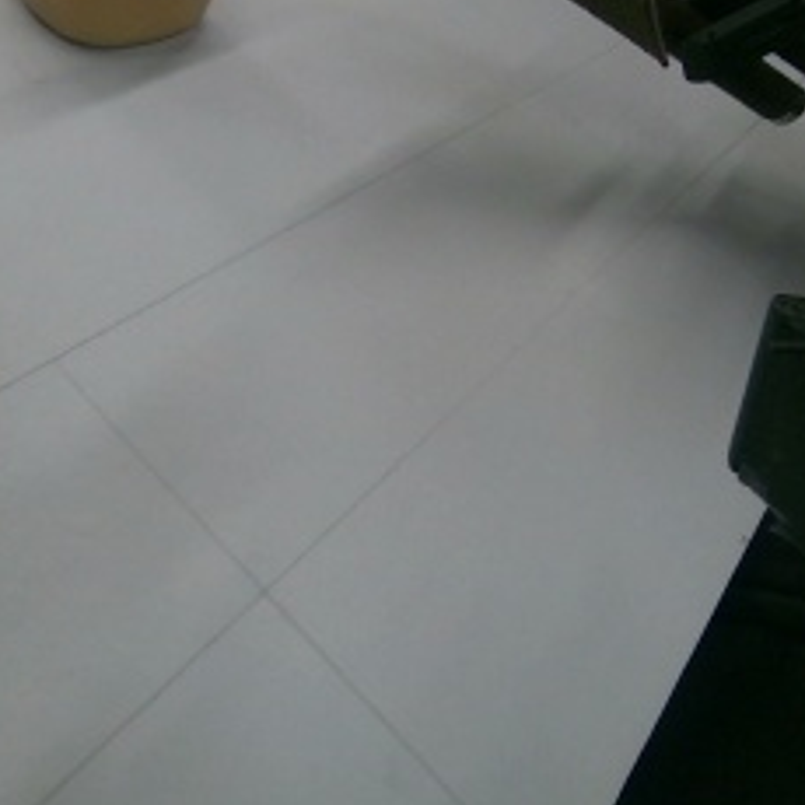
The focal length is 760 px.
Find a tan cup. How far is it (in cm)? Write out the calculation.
Position in the image: (148, 8)
Endpoints: (29, 10), (204, 10)
Apparent span = 204 - 29 = 175 px
True span ≈ 7.0 cm
Depth = focal length · true span / apparent span = 760 · 7.0 / 175 = 30.4 cm
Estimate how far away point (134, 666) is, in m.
0.188
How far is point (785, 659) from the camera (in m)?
0.255
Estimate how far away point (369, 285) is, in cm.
28.6
